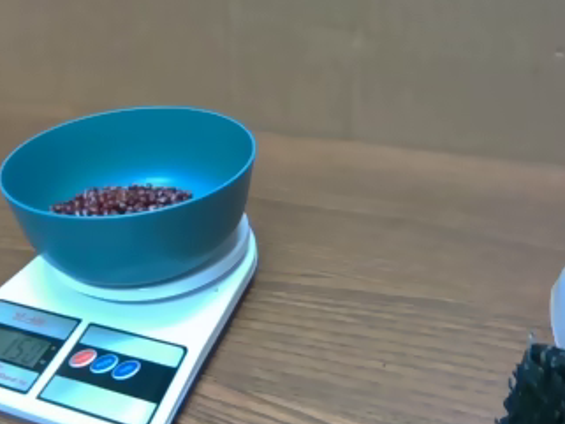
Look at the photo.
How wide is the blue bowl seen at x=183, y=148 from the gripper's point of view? Measured across, the blue bowl seen at x=183, y=148 comes to 136 millimetres.
